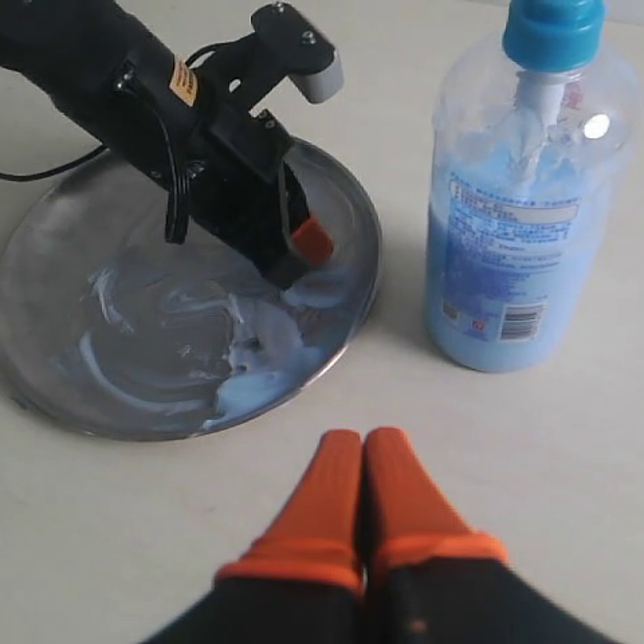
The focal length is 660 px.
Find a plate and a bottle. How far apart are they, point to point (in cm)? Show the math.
Plate: pixel (48, 270), depth ~ 46.6 cm
Bottle: pixel (518, 243), depth ~ 29.7 cm
Offset across the image ~ 28.7 cm
Depth offset = 46.6 - 29.7 = 16.9 cm
Straight-line distance = sqrt(offset across the image**2 + depth offset**2) = sqrt(28.7**2 + 16.9**2) = 33.3 cm
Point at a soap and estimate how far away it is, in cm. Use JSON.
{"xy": [263, 383], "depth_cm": 40.7}
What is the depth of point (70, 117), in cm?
34.3
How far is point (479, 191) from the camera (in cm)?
28.4
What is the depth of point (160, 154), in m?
0.350
